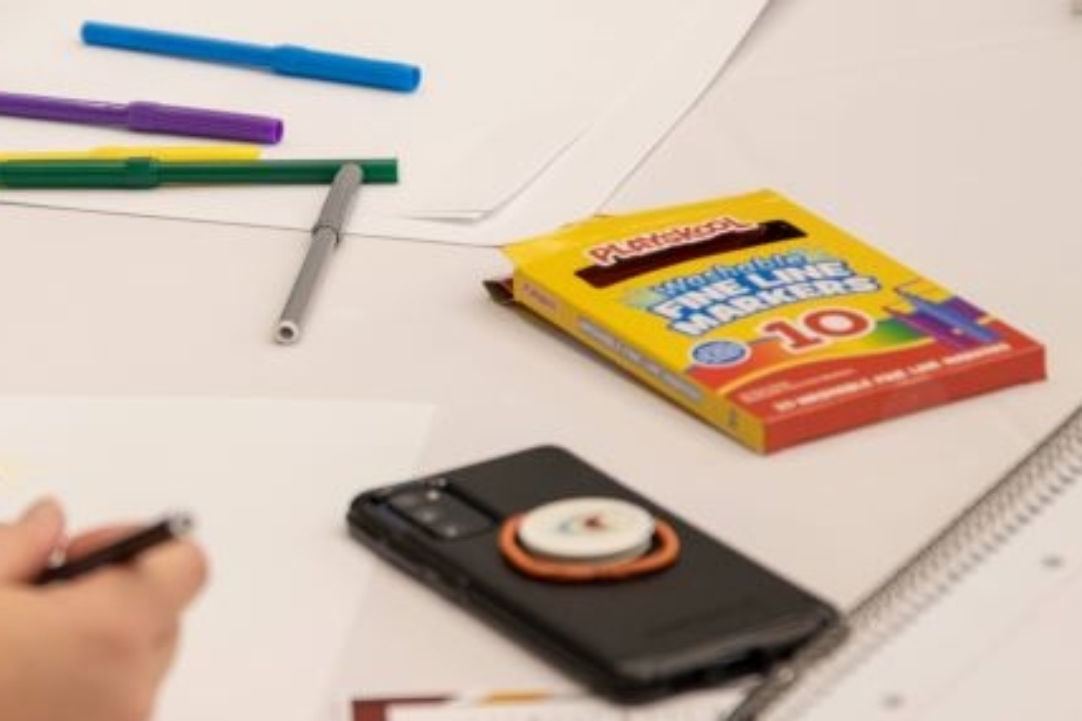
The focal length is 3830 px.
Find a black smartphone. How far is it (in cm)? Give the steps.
Pixel: (605, 610)
Opposite edges: (357, 499), (797, 646)
Size in the image = sqrt((797 - 357)^2 + (646 - 499)^2) = 464 px
Actual size: about 12.8 cm
Depth = focal length * actual size / size in the image = 3830 * 12.8 / 464 = 105.7 cm
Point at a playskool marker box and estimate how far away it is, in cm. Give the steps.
Pixel: (762, 317)
Opposite edges: (489, 282), (1045, 373)
Size in the image = sqrt((1045 - 489)^2 + (373 - 282)^2) = 563 px
Actual size: about 17.4 cm
Depth = focal length * actual size / size in the image = 3830 * 17.4 / 563 = 118.4 cm
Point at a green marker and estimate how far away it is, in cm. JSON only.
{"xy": [185, 173], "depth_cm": 132.3}
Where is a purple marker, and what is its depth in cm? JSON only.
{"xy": [104, 112], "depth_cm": 136.5}
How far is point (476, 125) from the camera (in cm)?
134.4
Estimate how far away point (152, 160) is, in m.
1.322
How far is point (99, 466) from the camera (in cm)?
114.8
